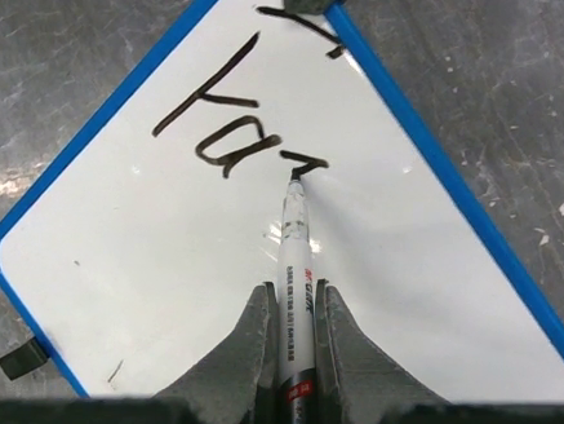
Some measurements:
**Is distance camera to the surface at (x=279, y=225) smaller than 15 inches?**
Yes.

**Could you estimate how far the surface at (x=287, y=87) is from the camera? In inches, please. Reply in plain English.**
The distance between the lens and the surface at (x=287, y=87) is 7.3 inches.

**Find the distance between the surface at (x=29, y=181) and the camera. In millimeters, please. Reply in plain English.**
Seen from the camera, the surface at (x=29, y=181) lies at a depth of 307 millimeters.

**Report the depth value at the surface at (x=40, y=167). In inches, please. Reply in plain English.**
In this image, the depth of the surface at (x=40, y=167) is roughly 12.2 inches.

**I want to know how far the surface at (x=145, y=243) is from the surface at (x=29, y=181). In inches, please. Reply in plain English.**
The distance separating the surface at (x=145, y=243) and the surface at (x=29, y=181) is roughly 4.6 inches.

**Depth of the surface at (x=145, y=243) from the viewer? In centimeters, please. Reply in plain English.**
From the viewpoint of this photo, the surface at (x=145, y=243) is 22.9 centimeters away.

